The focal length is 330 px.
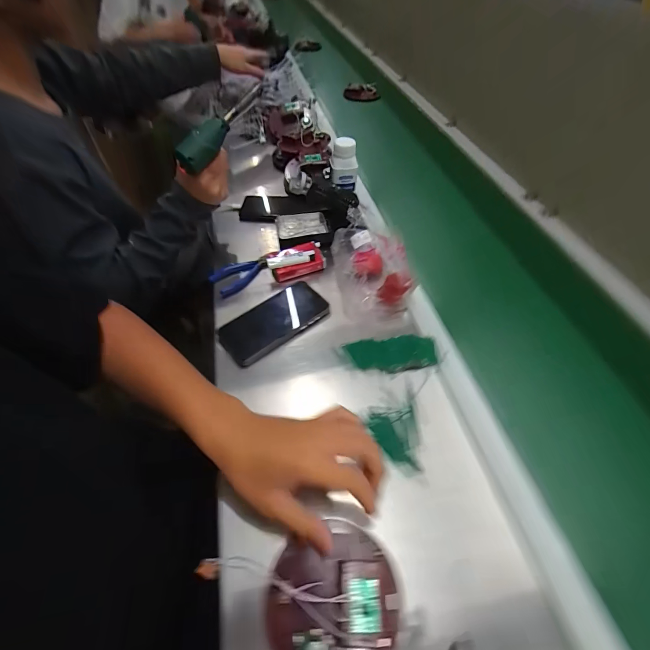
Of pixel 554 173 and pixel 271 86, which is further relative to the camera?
pixel 271 86

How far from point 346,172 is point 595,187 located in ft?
2.071

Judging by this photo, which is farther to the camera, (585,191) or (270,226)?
(585,191)

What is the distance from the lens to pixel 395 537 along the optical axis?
333 mm

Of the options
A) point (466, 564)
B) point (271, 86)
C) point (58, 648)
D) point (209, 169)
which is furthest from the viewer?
point (271, 86)

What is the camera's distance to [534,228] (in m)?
0.651

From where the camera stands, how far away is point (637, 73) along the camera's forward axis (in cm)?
58.4

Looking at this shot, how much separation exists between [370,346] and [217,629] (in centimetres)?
33.8

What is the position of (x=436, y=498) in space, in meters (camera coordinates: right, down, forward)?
(0.124, 0.192, 0.362)

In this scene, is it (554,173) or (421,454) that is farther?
(554,173)

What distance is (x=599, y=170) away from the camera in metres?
0.751

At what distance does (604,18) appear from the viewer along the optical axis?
0.499 meters

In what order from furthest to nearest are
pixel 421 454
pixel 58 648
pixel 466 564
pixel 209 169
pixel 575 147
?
pixel 575 147
pixel 209 169
pixel 421 454
pixel 466 564
pixel 58 648

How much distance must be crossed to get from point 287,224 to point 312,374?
0.340 meters

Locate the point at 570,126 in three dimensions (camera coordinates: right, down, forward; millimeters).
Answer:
(504, -407, 673)

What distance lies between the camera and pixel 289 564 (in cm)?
31.5

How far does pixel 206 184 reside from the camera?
542 millimetres

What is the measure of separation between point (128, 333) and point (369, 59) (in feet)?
4.941

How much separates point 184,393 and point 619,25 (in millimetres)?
828

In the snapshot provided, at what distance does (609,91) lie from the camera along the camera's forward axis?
610 millimetres

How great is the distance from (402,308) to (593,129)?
1.959 ft

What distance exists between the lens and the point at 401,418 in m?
0.413

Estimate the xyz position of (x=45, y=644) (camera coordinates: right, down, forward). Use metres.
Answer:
(-0.221, 0.253, 0.259)
